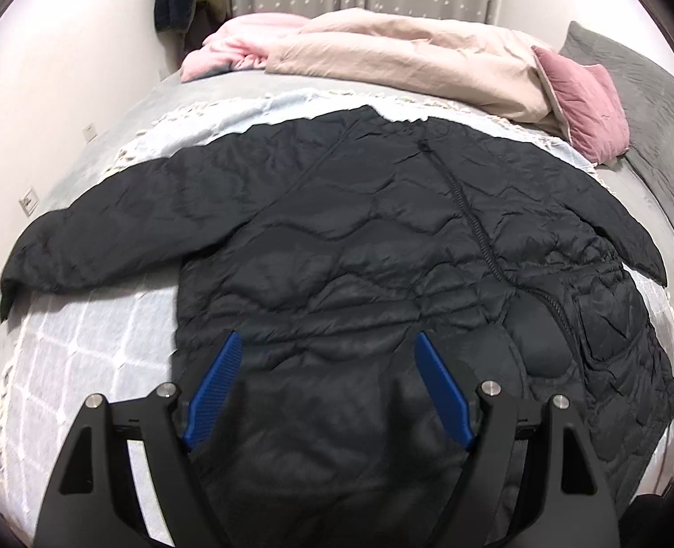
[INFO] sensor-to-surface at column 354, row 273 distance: 20.5 cm.
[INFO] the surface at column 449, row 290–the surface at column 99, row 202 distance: 36.2 cm.
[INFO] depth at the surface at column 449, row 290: 19.9 cm.
